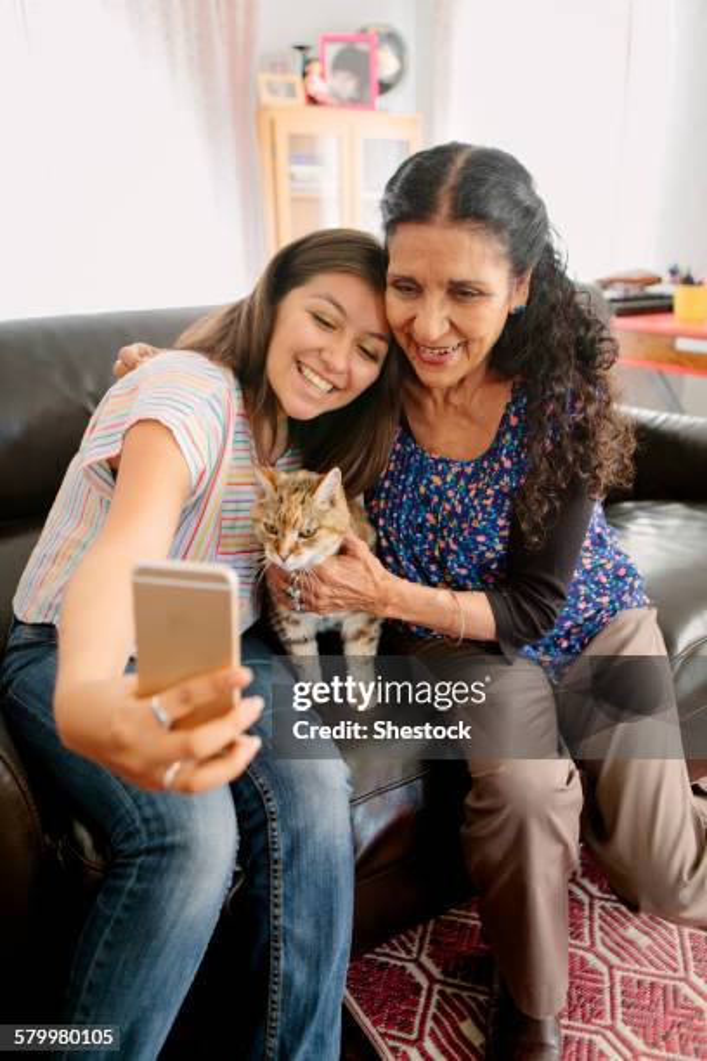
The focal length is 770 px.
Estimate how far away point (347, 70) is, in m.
3.70
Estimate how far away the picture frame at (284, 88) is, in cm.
354.9
